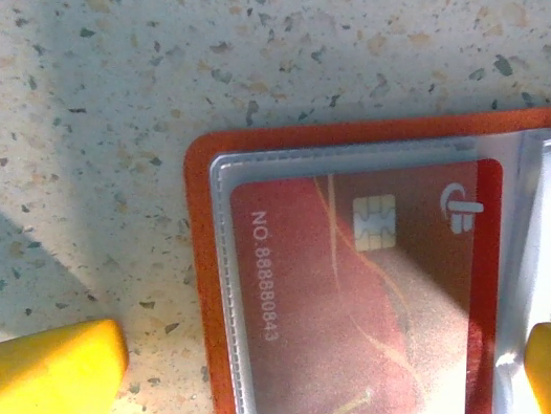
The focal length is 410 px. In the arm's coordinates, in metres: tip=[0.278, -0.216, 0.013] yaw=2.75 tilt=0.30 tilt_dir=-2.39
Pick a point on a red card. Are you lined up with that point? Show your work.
Red card: at (295, 290)
Spot straight below the gripper: (320, 344)
Error right in the picture ≈ -0.005 m
Error up in the picture ≈ 0.015 m
Picture right, in the arm's axes = (cos(yaw), sin(yaw)) = (cos(2.75), sin(2.75)) = (-0.924, 0.382)
Picture up, in the arm's axes = (-sin(yaw), cos(yaw)) = (-0.382, -0.924)
Move = error right * picture right + error up * picture up = -0.005 * (-0.924, 0.382) + 0.015 * (-0.382, -0.924) = (-0.001, -0.016) m
Target = tip + move = (0.278, -0.216) + (-0.001, -0.016) = (0.277, -0.232) m
Length of the move = sqrt((-0.001)^2 + (-0.016)^2) = 0.016 m
Lined up (within 0.02 m)? 0.016 < 0.02, so yes
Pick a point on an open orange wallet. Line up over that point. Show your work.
Open orange wallet: at (198, 259)
Spot straight below the gripper: (320, 344)
Error right in the picture ≈ -0.027 m
Error up in the picture ≈ 0.020 m
Picture right, in the arm's axes = (cos(yaw), sin(yaw)) = (cos(2.75), sin(2.75)) = (-0.924, 0.382)
Picture up, in the arm's axes = (-sin(yaw), cos(yaw)) = (-0.382, -0.924)
Move = error right * picture right + error up * picture up = -0.027 * (-0.924, 0.382) + 0.020 * (-0.382, -0.924) = (0.017, -0.029) m
Target = tip + move = (0.278, -0.216) + (0.017, -0.029) = (0.295, -0.245) m
Length of the move = sqrt(0.017^2 + (-0.029)^2) = 0.034 m
Lined up before moving (within 0.02 m)? 0.034 >= 0.02, so no
